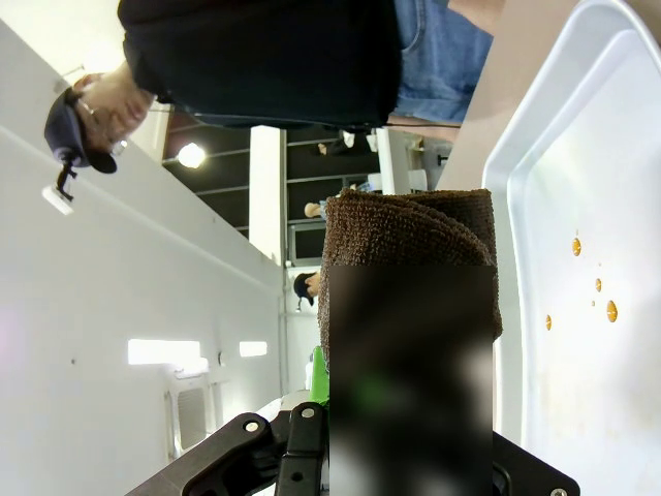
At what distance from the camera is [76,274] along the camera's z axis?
1765mm

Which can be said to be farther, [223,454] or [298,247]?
[298,247]

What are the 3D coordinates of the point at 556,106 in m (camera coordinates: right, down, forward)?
(0.170, -0.112, 0.235)

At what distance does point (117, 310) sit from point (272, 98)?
200.4 cm

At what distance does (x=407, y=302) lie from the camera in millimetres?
85

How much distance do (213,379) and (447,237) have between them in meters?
3.47

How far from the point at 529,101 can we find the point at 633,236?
0.13 meters

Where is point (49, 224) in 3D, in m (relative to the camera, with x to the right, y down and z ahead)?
(-1.472, -0.157, 1.580)

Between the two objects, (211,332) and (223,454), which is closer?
(223,454)

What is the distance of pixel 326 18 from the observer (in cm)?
49.3

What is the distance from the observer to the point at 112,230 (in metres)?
2.10

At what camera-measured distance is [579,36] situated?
6.40 inches

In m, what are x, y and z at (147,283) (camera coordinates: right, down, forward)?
(-1.290, 0.202, 2.434)

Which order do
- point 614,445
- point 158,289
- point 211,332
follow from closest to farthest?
point 614,445 → point 158,289 → point 211,332

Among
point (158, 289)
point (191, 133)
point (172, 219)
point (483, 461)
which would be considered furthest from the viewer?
point (191, 133)

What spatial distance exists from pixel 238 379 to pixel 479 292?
3.95 m

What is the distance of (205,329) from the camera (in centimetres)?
318.4

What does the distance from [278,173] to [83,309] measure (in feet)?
11.94

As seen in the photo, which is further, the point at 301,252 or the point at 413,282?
the point at 301,252

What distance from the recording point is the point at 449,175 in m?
0.65

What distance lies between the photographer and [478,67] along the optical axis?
51.9 cm

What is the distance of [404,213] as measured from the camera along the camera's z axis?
93 mm

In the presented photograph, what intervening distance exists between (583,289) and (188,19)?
0.62m
